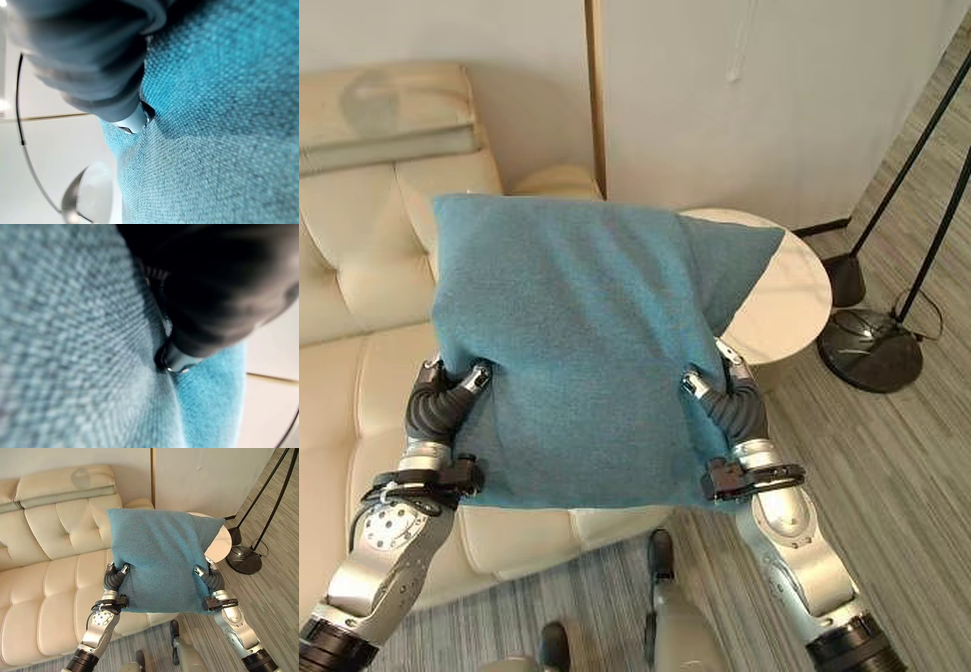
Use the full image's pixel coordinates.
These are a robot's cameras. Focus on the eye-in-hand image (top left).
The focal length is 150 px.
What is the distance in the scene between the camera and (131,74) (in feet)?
0.207

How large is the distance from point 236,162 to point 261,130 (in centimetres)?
2.0

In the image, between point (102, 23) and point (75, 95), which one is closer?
point (102, 23)

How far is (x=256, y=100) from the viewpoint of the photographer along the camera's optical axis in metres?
0.066

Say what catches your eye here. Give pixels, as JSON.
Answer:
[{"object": "teal weave", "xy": [219, 117]}]

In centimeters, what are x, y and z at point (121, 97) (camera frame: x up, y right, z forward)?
(1.1, -1.0, 7.2)

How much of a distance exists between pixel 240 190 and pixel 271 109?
4.2 centimetres

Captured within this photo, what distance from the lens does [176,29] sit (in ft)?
0.218

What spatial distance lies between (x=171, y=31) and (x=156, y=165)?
79 mm

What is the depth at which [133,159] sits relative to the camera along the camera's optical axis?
12.6 cm

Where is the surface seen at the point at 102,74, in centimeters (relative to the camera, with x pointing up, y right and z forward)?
(2.1, -1.9, 6.9)

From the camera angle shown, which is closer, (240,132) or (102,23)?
(102,23)

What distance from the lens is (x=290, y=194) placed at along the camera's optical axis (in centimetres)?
6.1

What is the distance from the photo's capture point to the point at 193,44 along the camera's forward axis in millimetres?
66

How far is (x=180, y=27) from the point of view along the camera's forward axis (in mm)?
65

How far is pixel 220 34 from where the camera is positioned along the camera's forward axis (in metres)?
0.061

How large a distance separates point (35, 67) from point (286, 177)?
12.1 cm
